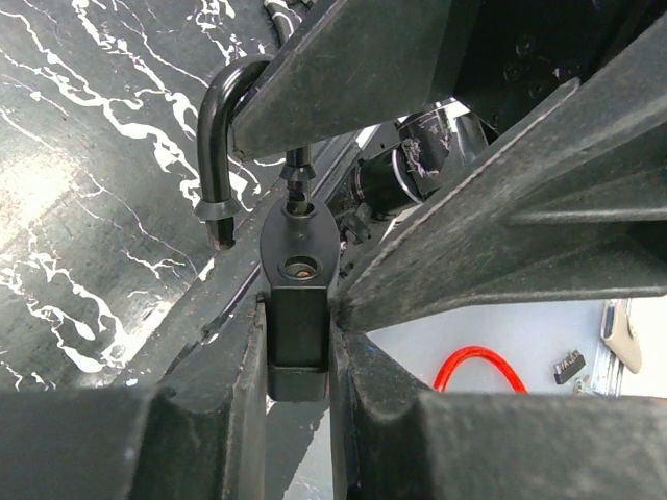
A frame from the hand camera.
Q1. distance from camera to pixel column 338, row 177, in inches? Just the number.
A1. 17.4

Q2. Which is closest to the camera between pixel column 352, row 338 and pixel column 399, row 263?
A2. pixel column 399, row 263

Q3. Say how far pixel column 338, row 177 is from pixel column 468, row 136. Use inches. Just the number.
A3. 5.4

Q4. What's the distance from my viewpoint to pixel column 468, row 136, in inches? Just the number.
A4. 13.7

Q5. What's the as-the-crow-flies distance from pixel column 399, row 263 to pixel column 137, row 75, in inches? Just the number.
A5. 13.0

